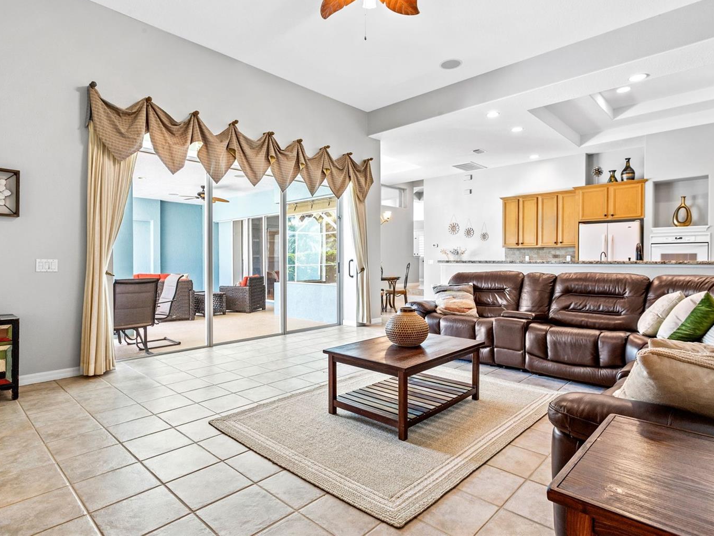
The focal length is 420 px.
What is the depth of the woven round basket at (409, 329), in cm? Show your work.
Endpoints: (392, 315), (420, 344)
Actual size ≈ 28.6 cm
Size in the image = √((420 - 392)² + (344 - 315)²) = 40 px
Depth = focal length · actual size / size in the image = 420 · 28.6 / 40 = 300.3 cm
